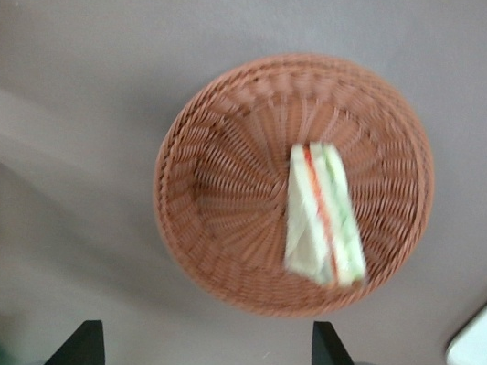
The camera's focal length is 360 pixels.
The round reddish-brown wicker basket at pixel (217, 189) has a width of 28.8 cm.
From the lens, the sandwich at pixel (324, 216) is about 34.2 cm away.
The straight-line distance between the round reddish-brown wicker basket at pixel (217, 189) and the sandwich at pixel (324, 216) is 13.8 cm.
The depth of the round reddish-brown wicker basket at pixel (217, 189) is 42.1 cm.
